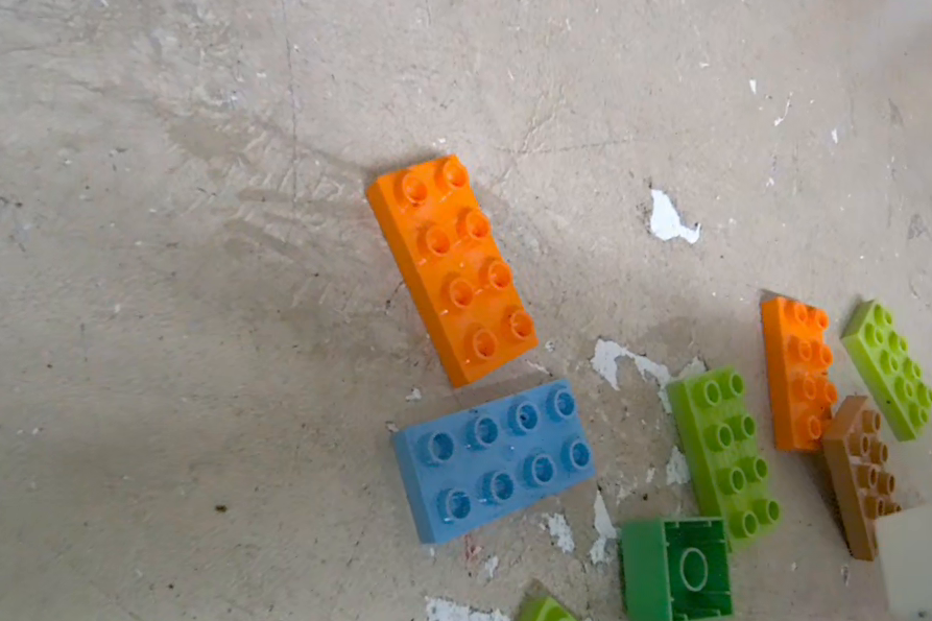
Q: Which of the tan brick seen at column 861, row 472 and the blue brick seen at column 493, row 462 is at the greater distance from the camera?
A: The tan brick, it's more distant.
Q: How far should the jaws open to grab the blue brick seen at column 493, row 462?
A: Just about 3.0 centimetres.
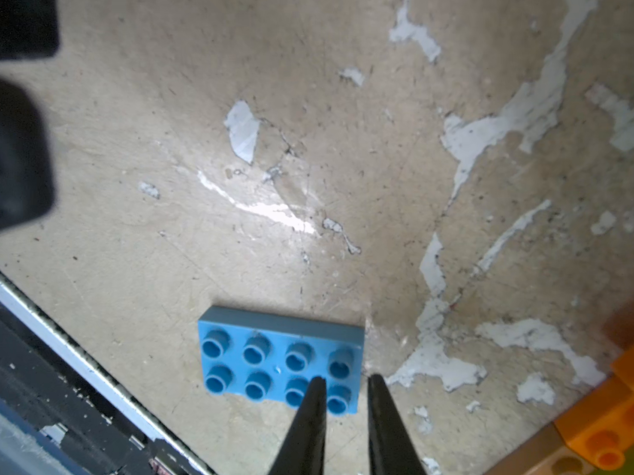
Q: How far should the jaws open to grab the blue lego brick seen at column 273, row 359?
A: Just about 3.3 centimetres.
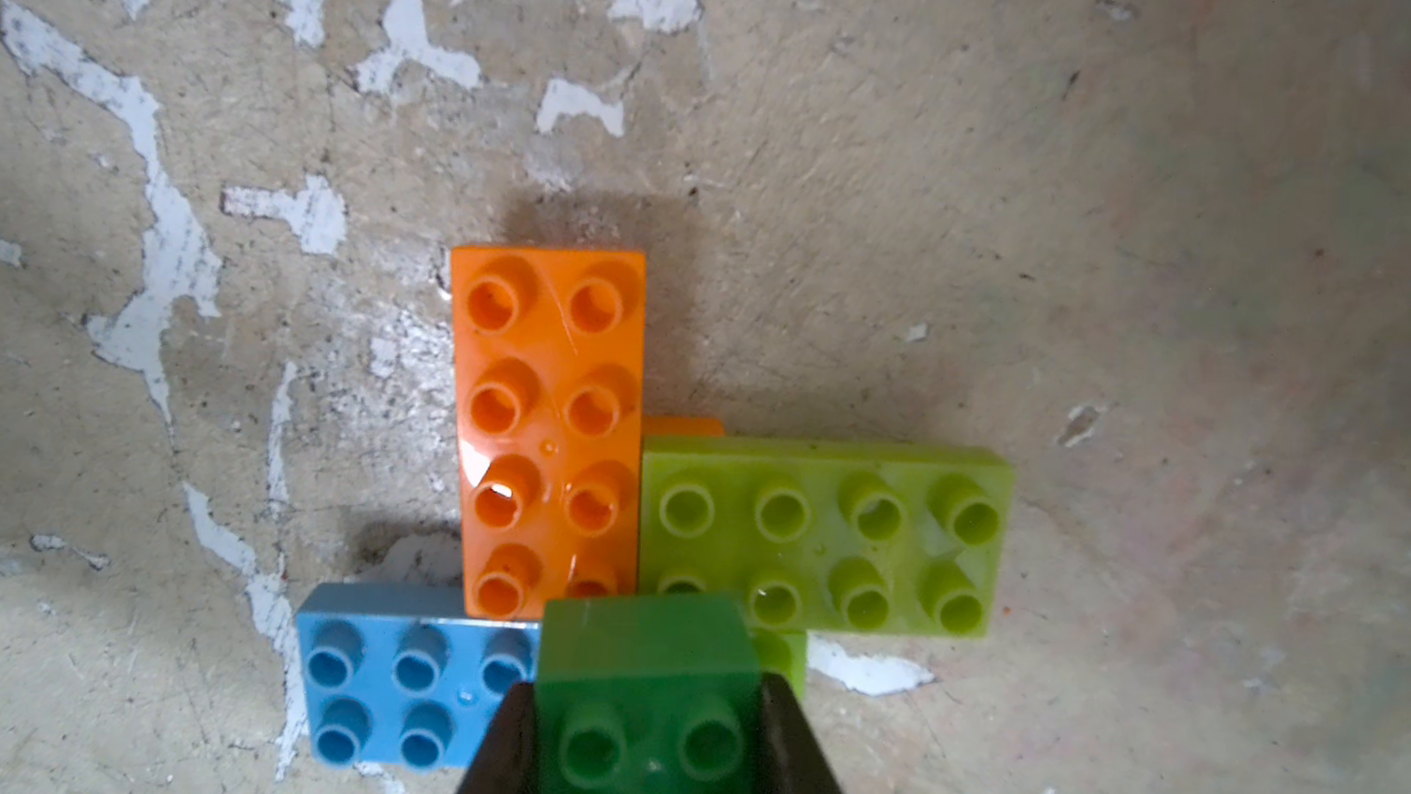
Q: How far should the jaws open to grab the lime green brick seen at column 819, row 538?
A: Just about 3.2 centimetres.
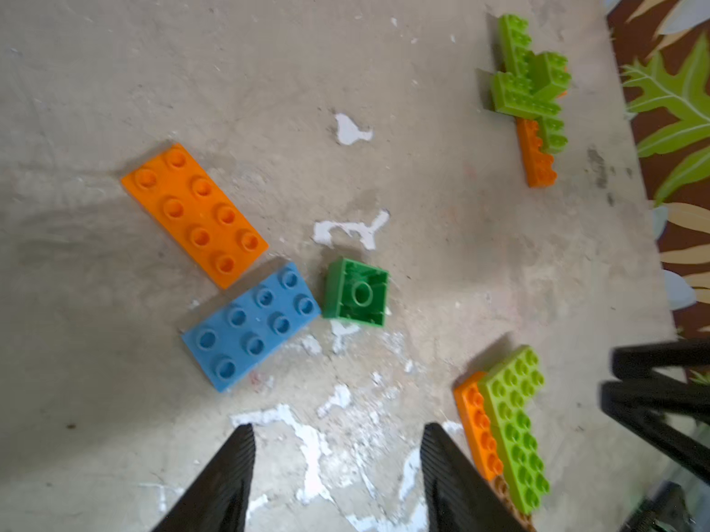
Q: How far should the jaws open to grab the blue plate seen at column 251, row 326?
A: Just about 3.1 centimetres.
